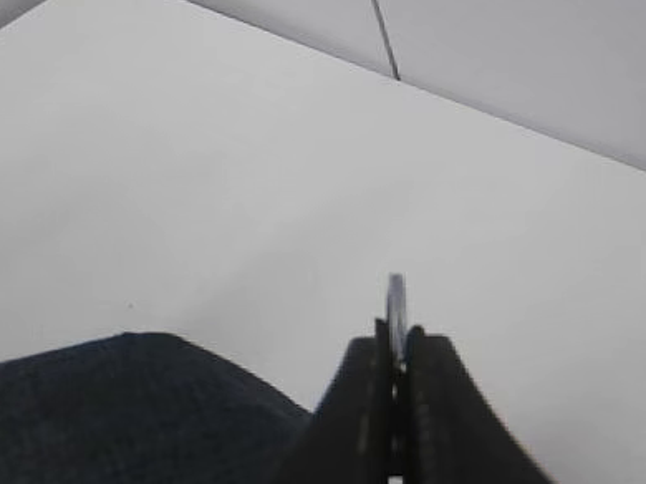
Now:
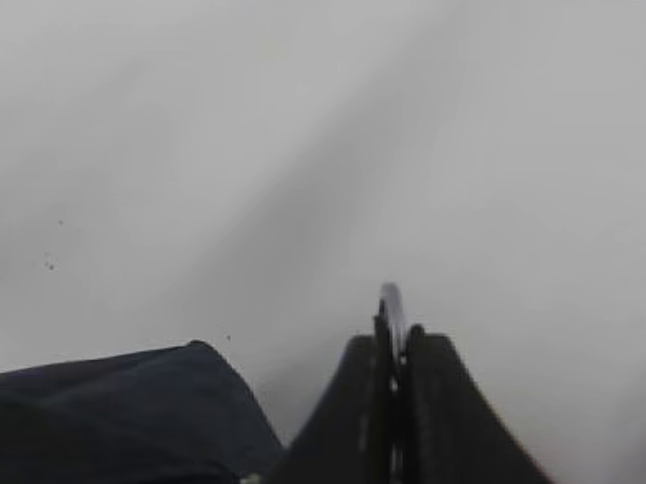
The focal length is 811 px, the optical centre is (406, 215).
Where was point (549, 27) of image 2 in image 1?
[579, 192]
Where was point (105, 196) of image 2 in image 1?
[164, 283]
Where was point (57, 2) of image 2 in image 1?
[128, 90]
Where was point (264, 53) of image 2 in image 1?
[321, 172]
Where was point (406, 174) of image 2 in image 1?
[444, 307]
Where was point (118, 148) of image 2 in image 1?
[179, 239]
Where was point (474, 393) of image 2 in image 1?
on the gripper
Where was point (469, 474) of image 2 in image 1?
on the gripper
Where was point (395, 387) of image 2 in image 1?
on the gripper
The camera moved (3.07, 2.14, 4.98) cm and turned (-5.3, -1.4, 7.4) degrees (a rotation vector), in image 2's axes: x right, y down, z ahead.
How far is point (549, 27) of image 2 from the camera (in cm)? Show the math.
Same point in image 1: (579, 192)
Lens distortion: small
Corrected for the turn = (579, 192) rotated by (5.3, 1.4, -7.4) degrees = (592, 93)
Parallax in y = 93 - 27 = 66 px
Pixels from centre = 93 - 215 = -122 px
Depth = (focal length · move down - pixels from centre · move ahead) / parallax = (811 · 2.14 - (-122) · 4.98) / 66 = (1735.54 - (-607.56)) / 66 = 2343.1 / 66 = 35.5 cm
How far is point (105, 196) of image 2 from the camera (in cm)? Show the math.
Same point in image 1: (164, 283)
Lens distortion: small
Corrected for the turn = (164, 283) rotated by (5.3, 1.4, -7.4) degrees = (192, 237)
Parallax in x = 192 - 105 = 87 px
Pixels from centre = 192 - 406 = -214 px
Depth = (focal length · move right - pixels from centre · move ahead) / parallax = (811 · 3.07 - (-214) · 4.98) / 87 = (2489.77 - (-1065.72)) / 87 = 3555.49 / 87 = 40.9 cm
